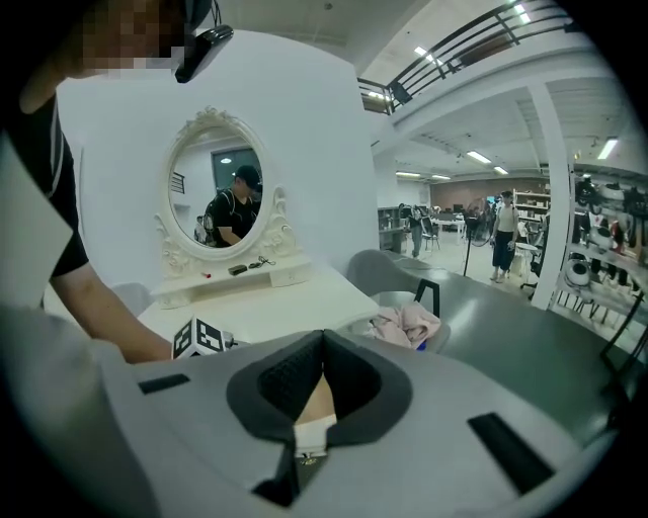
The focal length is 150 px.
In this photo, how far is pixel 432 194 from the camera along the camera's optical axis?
4883 mm

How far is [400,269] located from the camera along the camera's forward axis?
0.86 m

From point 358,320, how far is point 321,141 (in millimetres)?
798

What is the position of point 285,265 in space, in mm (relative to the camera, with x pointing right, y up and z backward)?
(-158, -37, -611)

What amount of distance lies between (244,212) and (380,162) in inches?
167.08

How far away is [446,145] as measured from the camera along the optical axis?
8.649 ft

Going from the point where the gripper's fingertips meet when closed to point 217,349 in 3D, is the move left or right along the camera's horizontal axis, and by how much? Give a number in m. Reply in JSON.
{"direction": "left", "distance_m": 0.153}

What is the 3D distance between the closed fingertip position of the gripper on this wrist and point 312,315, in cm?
34.0

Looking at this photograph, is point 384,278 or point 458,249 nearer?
point 384,278

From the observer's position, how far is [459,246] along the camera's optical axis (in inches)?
145.07

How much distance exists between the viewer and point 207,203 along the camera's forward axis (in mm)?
585

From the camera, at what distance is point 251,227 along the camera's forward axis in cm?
67.1

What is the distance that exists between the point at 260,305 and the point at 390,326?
56.7 centimetres

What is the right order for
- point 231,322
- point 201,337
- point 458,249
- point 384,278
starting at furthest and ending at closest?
point 458,249 > point 384,278 > point 231,322 > point 201,337

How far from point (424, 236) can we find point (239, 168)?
13.875 ft

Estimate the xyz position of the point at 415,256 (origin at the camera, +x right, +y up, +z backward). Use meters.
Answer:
(2.154, 0.000, -3.286)

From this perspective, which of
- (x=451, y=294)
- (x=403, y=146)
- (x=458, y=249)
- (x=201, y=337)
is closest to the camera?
(x=201, y=337)

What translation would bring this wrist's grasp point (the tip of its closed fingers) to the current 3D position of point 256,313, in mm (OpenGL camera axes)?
(-212, -132, -352)

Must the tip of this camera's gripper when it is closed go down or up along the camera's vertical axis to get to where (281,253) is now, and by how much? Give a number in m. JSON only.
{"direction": "up", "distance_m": 0.067}

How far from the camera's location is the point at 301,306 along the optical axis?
0.48 metres

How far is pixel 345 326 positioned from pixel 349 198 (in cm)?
63.5

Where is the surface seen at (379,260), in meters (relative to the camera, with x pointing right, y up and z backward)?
(0.323, -0.024, -0.866)

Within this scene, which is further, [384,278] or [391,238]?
[391,238]

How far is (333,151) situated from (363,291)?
0.78 m

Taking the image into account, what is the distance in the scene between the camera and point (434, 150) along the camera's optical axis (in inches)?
107.65

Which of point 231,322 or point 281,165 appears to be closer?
point 231,322

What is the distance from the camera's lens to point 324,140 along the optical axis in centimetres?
65.8
